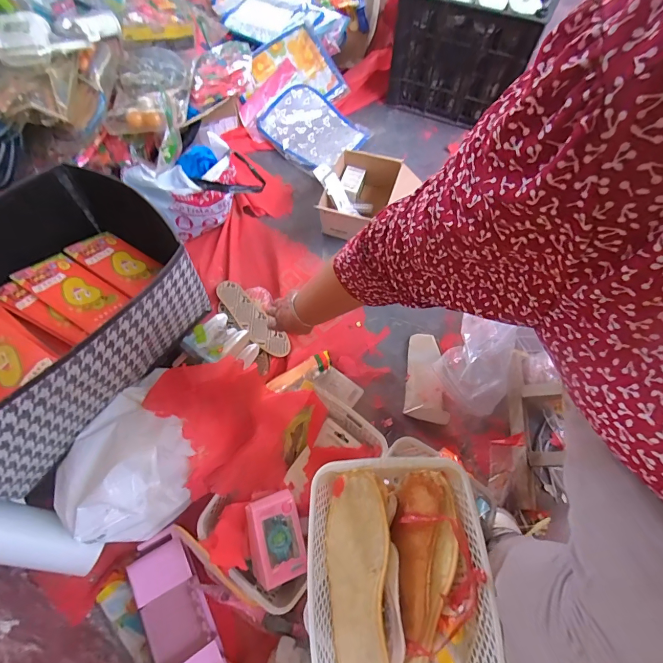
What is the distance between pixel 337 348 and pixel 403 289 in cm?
39.7

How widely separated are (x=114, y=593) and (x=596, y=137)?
0.803m

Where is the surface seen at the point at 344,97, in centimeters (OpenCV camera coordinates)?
(3.8, -68.0, 104.0)

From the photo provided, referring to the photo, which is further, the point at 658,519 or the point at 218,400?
the point at 218,400

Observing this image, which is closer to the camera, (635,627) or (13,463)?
(635,627)

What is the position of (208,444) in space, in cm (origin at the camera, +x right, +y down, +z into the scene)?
(-19.3, 17.7, 55.9)

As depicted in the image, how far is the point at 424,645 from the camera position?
42.3 cm

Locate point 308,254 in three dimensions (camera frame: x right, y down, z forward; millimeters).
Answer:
(-55, -186, 862)

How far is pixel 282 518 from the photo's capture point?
51.5 centimetres

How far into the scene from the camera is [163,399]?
1.837ft

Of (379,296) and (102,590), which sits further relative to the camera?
(102,590)

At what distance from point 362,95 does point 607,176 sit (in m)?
1.095

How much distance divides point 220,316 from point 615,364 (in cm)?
61.2

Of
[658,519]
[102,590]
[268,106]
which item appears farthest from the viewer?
[268,106]

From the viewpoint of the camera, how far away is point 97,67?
886 mm

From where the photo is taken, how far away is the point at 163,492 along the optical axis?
1.777 feet

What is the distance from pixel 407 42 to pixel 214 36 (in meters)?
0.561

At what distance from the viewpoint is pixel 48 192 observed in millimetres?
593

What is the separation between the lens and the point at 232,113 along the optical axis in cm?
92.9

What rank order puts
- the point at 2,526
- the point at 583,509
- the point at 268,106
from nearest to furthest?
1. the point at 583,509
2. the point at 2,526
3. the point at 268,106

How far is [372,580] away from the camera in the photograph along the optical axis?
434 mm

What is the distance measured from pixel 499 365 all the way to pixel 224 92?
0.892 m

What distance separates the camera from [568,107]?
0.164 m
